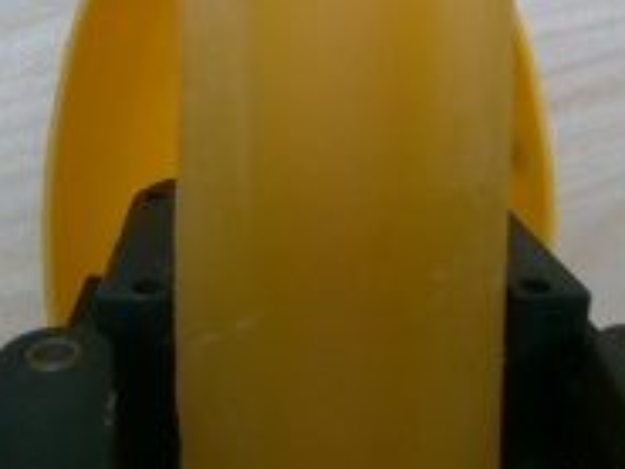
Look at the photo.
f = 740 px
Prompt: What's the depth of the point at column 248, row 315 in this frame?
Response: approximately 6.7cm

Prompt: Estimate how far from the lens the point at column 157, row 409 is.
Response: approximately 8.0cm

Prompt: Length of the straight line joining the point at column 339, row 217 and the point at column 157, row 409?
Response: approximately 3.2cm

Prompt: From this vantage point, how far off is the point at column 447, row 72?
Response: approximately 6.4cm

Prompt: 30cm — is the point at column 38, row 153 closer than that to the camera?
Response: yes

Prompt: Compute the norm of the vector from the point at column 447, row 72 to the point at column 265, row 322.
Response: approximately 2.7cm

